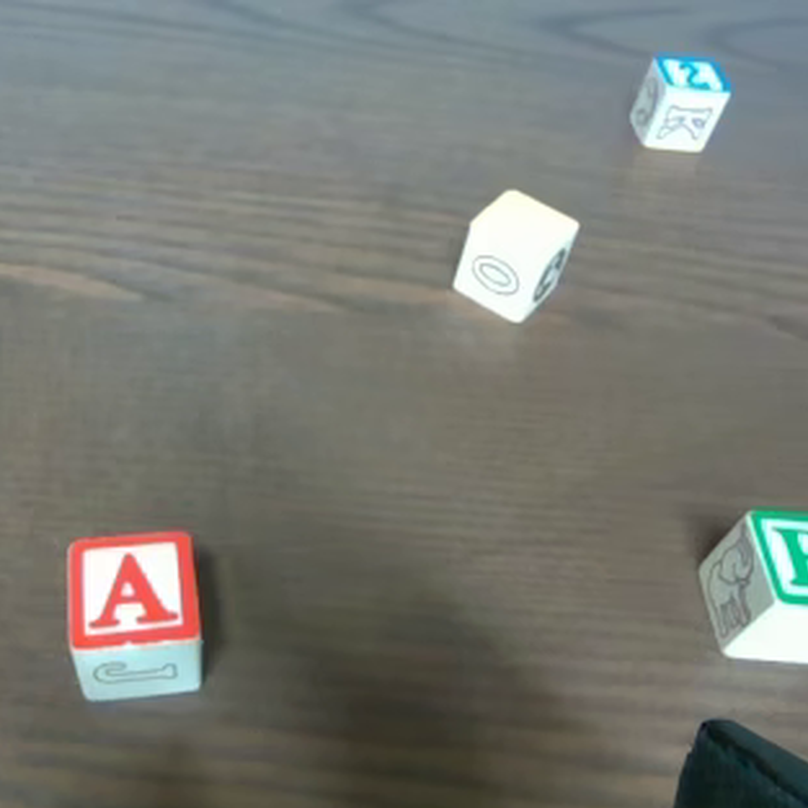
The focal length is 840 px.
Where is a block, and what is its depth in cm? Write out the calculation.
Location: (788, 582)
Opposite edges: (793, 515), (793, 662)
Size in the image = 662 − 515 = 147 px
Physical size ≈ 4.1 cm
Depth = focal length × physical size / size in the image = 840 × 4.1 / 147 = 23.4 cm
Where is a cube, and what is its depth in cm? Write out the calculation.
Location: (520, 241)
Opposite edges: (486, 308), (538, 204)
Size in the image = √((538 − 486)² + (308 − 204)²) = 116 px
Physical size ≈ 4.0 cm
Depth = focal length × physical size / size in the image = 840 × 4.0 / 116 = 29.0 cm
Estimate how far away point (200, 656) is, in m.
0.206
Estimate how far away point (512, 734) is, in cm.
21.5
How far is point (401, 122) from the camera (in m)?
0.389
